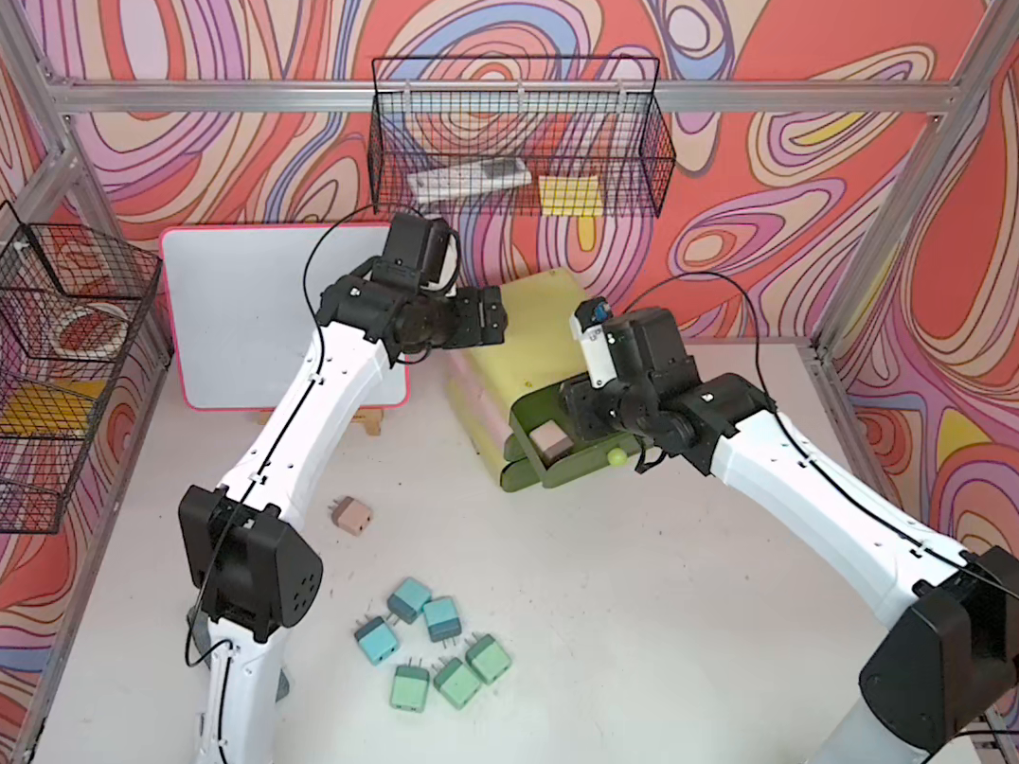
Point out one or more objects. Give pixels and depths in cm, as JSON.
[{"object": "teal plug", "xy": [374, 635], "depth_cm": 87.4}, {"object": "grey box in back basket", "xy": [490, 173], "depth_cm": 89.8}, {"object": "yellow block in back basket", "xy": [561, 191], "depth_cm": 92.3}, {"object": "yellow item in left basket", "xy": [29, 409], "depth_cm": 72.8}]
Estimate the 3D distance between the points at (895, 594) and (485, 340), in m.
0.462
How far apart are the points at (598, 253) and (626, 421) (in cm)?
52.4
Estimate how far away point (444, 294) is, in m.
0.782
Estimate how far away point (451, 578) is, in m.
0.939
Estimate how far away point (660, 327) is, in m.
0.627
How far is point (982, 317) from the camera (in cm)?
88.9
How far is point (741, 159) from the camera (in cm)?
100.6
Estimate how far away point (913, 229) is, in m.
1.031
